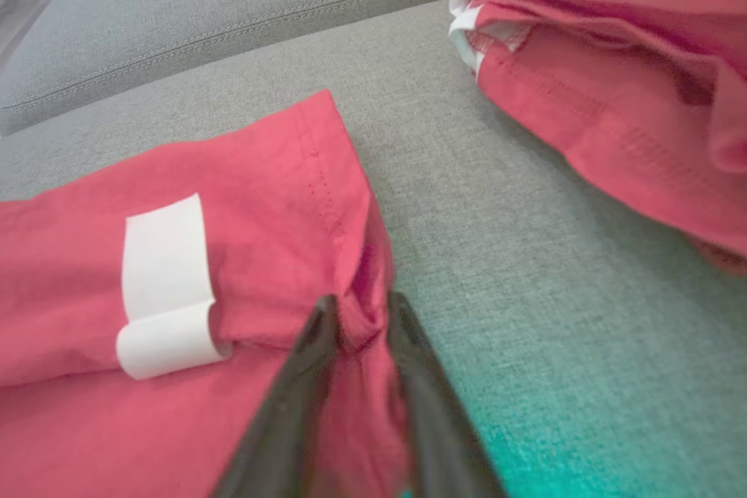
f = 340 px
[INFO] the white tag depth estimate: 9.5 cm.
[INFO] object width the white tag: 2.5 cm.
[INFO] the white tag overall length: 4.9 cm.
